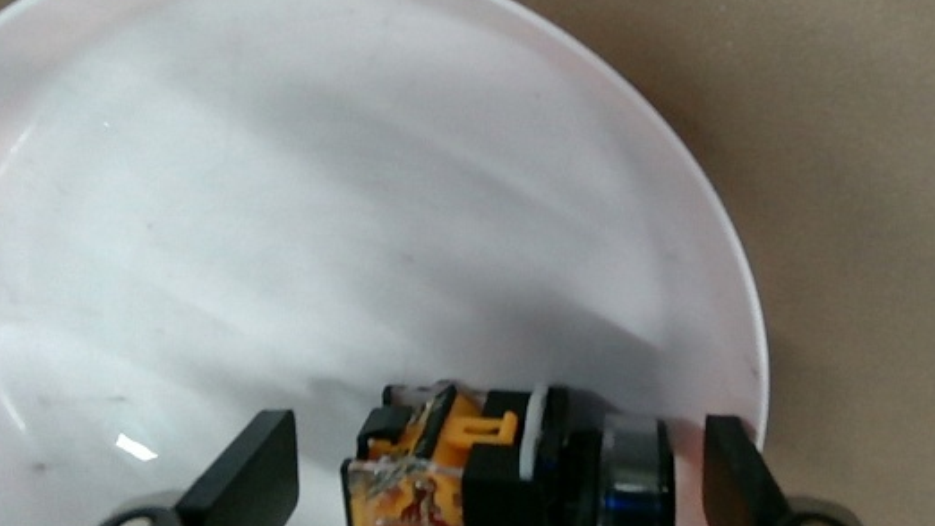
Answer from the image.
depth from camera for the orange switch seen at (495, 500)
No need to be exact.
129 mm
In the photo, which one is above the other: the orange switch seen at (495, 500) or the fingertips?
the fingertips
